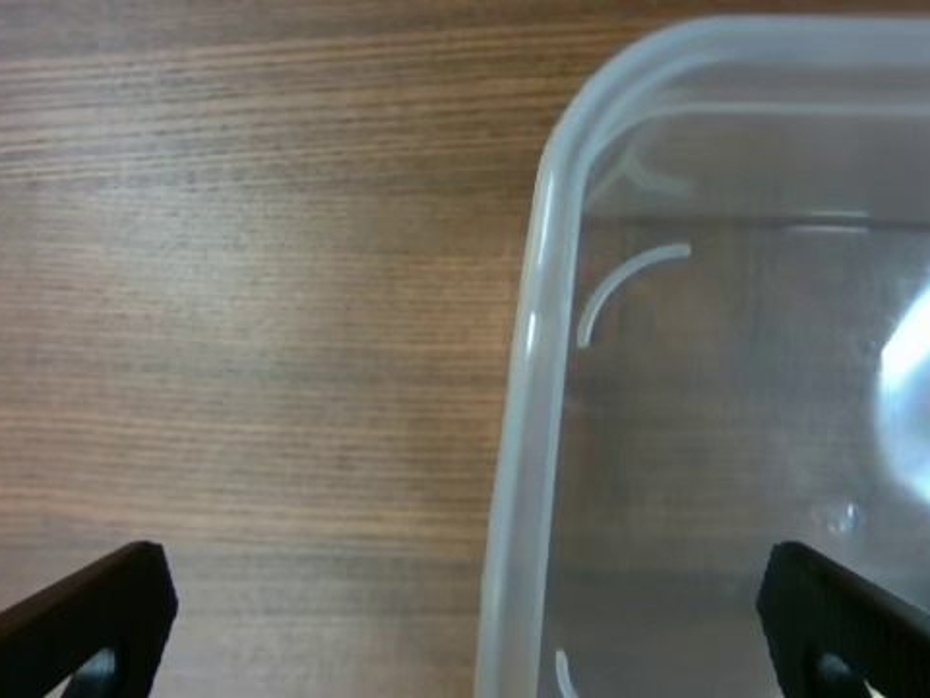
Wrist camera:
How far does the hand have to reach forward to get level with the container at (801,369)?
Estimated 8.0 cm.
Exercise: find the lateral displacement from the fingertips to the container at (801,369).
From here, 9.0 cm right.
